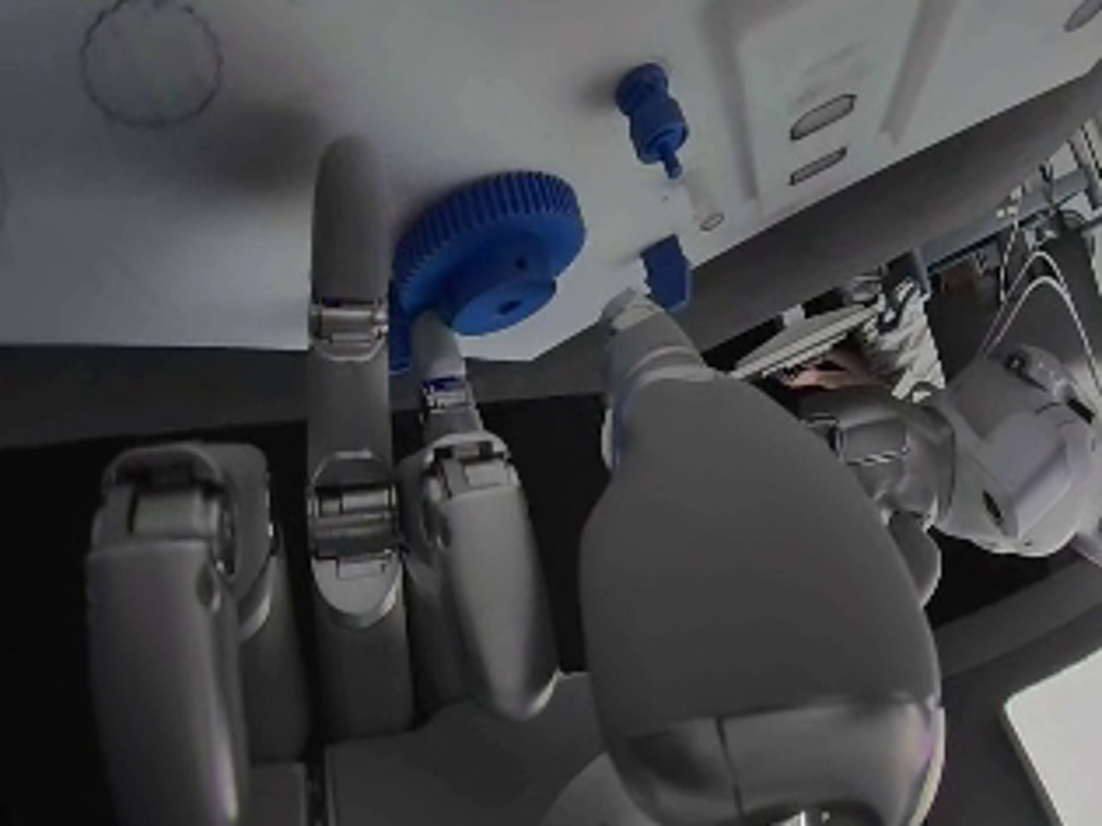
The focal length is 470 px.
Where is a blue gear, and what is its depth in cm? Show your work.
Location: (488, 253)
Opposite edges: (465, 188), (511, 325)
Apparent span = √((511 − 465)² + (325 − 188)²) = 145 px
True span ≈ 4.3 cm
Distance = focal length × true span / apparent span = 470 × 4.3 / 145 = 13.9 cm
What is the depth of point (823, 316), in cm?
138.7
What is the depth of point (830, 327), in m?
1.369
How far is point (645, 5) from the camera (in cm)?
8.3
